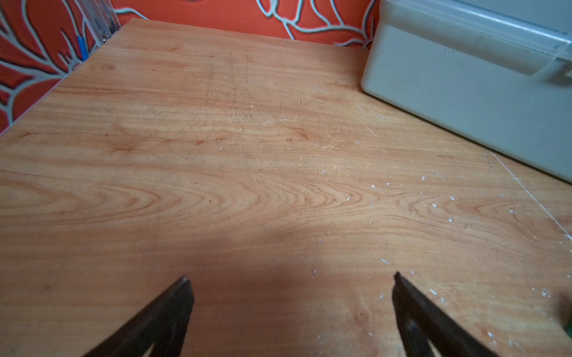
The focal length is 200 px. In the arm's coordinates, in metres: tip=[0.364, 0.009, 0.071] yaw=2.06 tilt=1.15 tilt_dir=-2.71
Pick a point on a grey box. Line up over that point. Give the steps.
Grey box: pixel (464, 86)
Where the gripper would land: (280, 305)
Offset right in the image: about 0.214 m
Offset up in the image: about 0.209 m
Image right, in the arm's axes = (cos(yaw), sin(yaw)) = (cos(2.06), sin(2.06)) = (-0.470, 0.883)
Image up, in the arm's axes = (-sin(yaw), cos(yaw)) = (-0.883, -0.470)
Move = offset right * image right + offset up * image up = 0.214 * (-0.470, 0.883) + 0.209 * (-0.883, -0.470) = (-0.285, 0.091) m
Target = tip + move = (0.364, 0.009) + (-0.285, 0.091) = (0.079, 0.100) m
Length of the move = sqrt((-0.285)^2 + 0.091^2) = 0.299 m
Lined up before moving (within 0.02 m)? 0.299 >= 0.02, so no
